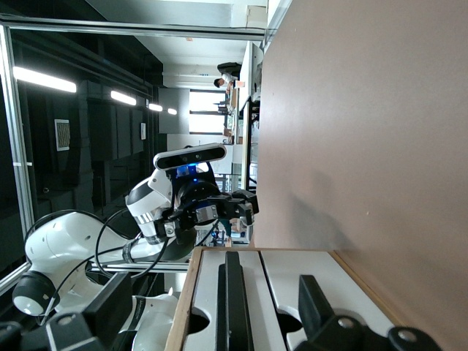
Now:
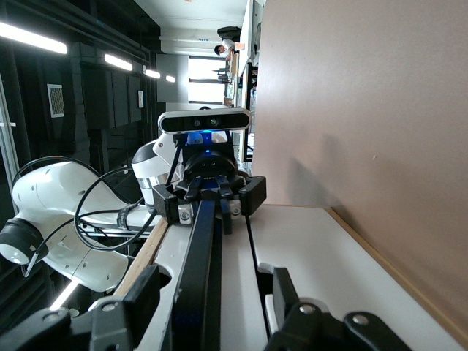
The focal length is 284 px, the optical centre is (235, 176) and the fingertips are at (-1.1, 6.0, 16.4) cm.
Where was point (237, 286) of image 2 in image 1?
[263, 324]
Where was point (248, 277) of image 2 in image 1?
[271, 318]
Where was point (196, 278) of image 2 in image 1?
[240, 321]
